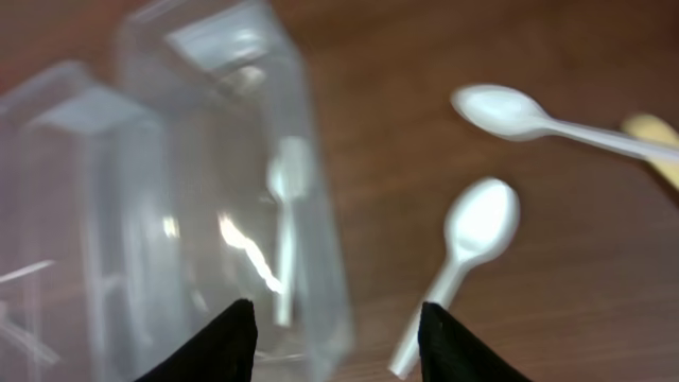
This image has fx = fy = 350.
(1) Should the jaws be shifted right to match up with the white spoon handle located at (x=451, y=275)? Return JSON.
Solution: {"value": true}
(2) What is the separation between the fingertips and the white plastic utensil located at (x=289, y=174) (centimeters)? Round it. Return JSON.
Solution: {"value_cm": 24}
(3) Please report the distance between the lens and the white spoon handle located at (x=451, y=275). I need it in centimeters. Round it. Return JSON.
Solution: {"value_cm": 27}
